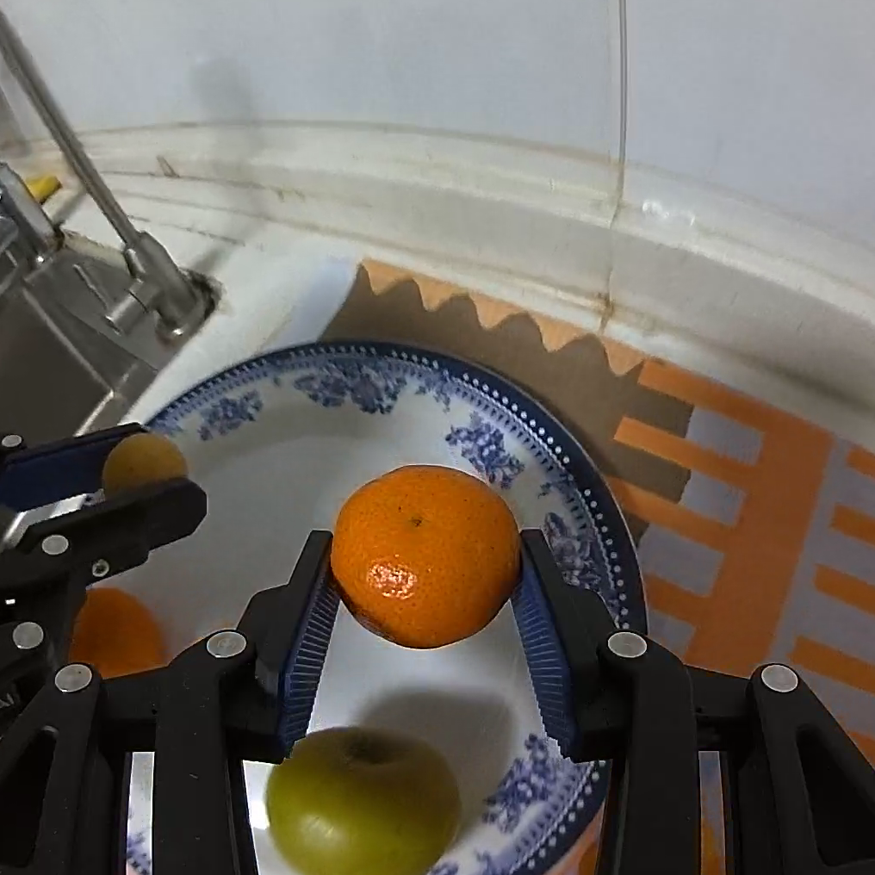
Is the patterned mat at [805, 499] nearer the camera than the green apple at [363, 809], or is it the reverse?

The green apple

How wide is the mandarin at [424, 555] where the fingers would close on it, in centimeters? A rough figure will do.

4 cm

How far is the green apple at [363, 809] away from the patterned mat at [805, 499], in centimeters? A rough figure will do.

16 cm

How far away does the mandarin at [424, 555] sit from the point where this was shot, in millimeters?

98 mm

